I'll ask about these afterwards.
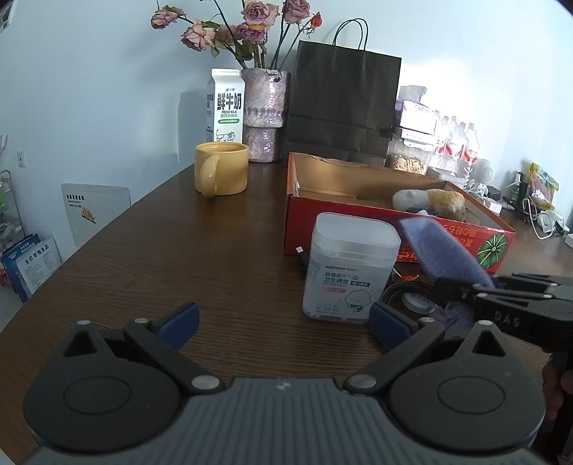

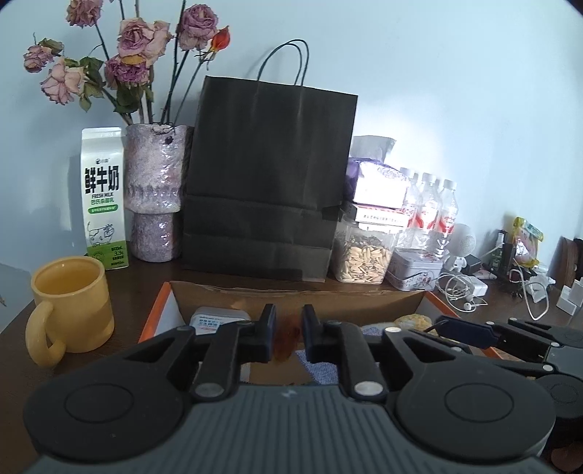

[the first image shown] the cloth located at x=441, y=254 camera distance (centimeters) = 21.9
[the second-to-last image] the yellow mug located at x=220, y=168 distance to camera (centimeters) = 40.7
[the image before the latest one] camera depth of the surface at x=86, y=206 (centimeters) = 89.8
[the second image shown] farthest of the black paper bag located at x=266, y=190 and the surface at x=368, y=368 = black paper bag located at x=266, y=190
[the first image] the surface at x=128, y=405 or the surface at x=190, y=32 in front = surface at x=128, y=405
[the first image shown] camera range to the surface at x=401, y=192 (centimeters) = 43.0
